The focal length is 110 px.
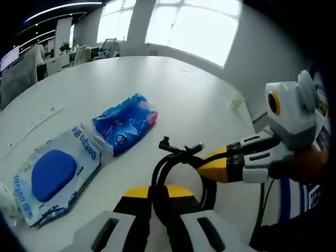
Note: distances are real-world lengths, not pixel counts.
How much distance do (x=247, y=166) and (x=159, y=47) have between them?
238.8 cm

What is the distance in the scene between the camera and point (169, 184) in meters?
0.159

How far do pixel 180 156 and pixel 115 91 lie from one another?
0.278 meters

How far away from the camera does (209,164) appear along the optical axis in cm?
12.7

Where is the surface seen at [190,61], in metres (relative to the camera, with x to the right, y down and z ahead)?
(0.470, -1.229, 1.628)

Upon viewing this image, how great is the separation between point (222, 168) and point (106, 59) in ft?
2.786

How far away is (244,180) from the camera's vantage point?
0.280 feet

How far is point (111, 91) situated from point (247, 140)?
13.93 inches

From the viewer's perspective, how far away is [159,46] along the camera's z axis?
1.743m

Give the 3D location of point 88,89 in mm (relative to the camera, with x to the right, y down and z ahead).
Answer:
(-246, -136, 289)

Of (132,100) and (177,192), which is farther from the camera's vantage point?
(132,100)

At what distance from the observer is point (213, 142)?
23.7 cm

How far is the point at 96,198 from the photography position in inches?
4.66

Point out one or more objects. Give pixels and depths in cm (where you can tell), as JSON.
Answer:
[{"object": "blue tissue pack", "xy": [126, 123], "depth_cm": 19.4}, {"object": "white table", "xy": [194, 100], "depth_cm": 34.8}, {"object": "coiled black cable", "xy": [182, 156]}]

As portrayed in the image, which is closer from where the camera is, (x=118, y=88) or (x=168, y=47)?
(x=118, y=88)

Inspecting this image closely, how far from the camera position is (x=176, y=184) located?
16.0 centimetres

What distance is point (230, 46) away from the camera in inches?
43.53

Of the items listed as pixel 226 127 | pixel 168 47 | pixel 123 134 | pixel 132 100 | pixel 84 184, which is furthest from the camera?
pixel 168 47
